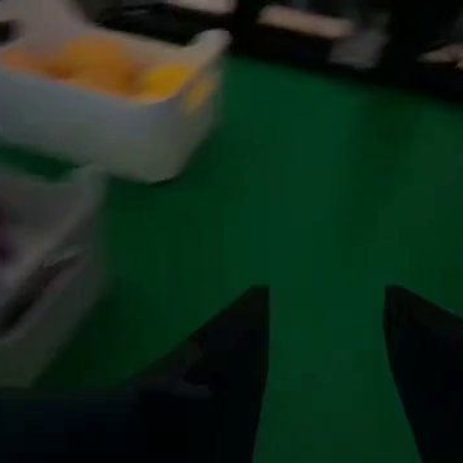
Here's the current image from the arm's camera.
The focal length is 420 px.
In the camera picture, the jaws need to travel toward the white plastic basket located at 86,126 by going up.
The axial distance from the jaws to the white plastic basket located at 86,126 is 23.1 cm.
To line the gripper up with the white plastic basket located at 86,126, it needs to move 17.0 cm to the left.
